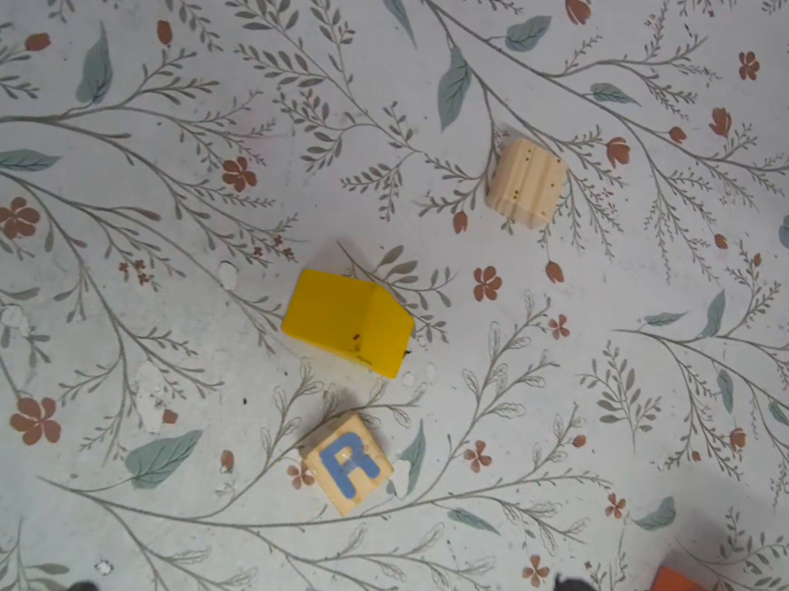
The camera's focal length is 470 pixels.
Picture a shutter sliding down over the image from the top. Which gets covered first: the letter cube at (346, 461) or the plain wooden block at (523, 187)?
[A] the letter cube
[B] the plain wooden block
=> B
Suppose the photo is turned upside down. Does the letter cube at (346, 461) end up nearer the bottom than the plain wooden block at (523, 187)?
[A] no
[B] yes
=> A
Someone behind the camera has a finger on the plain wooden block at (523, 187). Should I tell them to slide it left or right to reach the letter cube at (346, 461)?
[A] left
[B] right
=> A
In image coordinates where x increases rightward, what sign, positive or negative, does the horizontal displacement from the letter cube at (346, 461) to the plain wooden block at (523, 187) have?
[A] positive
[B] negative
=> A
